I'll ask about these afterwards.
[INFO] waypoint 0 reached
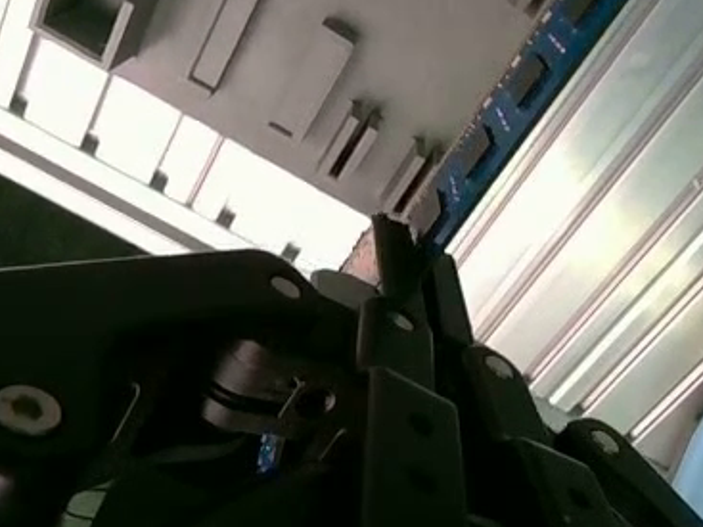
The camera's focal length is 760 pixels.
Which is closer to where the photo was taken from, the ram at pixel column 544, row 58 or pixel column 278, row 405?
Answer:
Pixel column 278, row 405.
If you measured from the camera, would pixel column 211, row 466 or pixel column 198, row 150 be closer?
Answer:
Pixel column 211, row 466.
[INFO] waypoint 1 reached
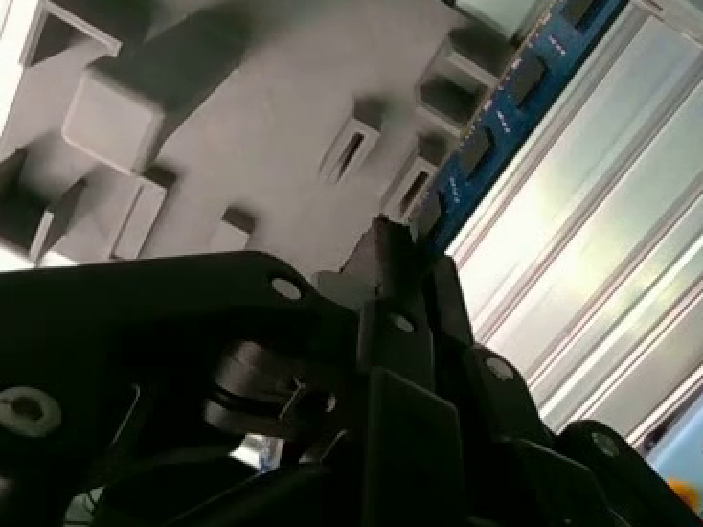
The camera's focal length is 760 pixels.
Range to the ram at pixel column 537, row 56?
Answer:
About 5.8in.
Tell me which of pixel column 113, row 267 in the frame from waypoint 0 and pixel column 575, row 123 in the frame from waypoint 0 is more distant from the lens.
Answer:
Pixel column 575, row 123 in the frame from waypoint 0.
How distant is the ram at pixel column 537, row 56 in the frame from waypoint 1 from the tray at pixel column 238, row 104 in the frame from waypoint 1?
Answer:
About 9.9in.
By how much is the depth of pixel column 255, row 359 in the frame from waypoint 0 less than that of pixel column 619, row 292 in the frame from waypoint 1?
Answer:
12.3in.
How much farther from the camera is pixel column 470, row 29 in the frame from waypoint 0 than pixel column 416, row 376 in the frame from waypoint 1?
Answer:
9.8in.
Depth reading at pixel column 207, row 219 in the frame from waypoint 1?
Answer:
About 16.1in.
